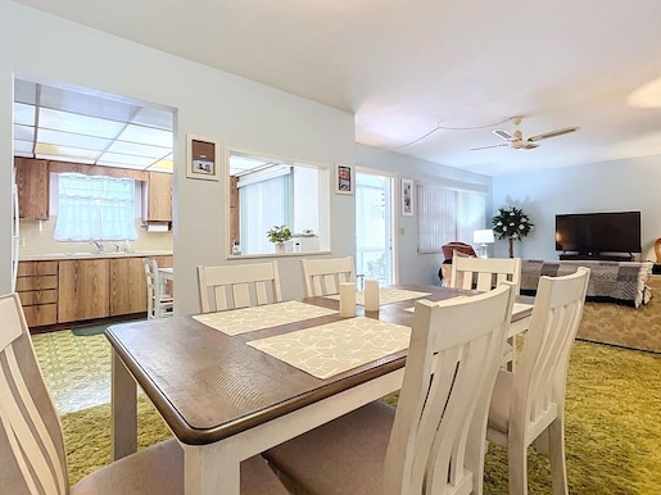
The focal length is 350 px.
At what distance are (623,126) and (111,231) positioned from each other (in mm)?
7095

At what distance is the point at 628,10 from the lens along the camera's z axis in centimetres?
210

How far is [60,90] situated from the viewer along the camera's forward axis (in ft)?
8.43

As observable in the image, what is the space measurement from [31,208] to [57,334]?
5.70 ft

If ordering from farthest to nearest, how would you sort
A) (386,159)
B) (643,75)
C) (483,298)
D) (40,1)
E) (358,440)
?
(386,159) > (643,75) > (40,1) > (358,440) > (483,298)

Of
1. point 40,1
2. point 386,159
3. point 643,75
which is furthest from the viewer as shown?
point 386,159

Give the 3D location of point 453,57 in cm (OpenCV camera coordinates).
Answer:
(96, -149, 266)

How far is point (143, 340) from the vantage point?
1.16 m

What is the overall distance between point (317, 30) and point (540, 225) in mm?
6584

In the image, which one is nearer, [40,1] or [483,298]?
[483,298]

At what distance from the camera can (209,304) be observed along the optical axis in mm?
1703

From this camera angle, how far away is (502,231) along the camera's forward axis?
23.6 ft

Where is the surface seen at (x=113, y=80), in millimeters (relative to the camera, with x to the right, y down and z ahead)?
(-1459, -1128, 2309)

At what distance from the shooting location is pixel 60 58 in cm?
211

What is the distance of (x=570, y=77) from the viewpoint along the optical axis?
3.01 m

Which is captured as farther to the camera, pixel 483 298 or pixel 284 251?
pixel 284 251

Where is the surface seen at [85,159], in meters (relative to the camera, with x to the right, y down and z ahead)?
(-3.31, -1.19, 4.68)

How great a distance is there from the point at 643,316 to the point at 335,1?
349cm

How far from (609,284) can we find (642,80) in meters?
1.84

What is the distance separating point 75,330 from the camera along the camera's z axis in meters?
4.11

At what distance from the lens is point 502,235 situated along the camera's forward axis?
285 inches

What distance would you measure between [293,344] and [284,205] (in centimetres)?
446

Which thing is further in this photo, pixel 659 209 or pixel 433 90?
pixel 659 209
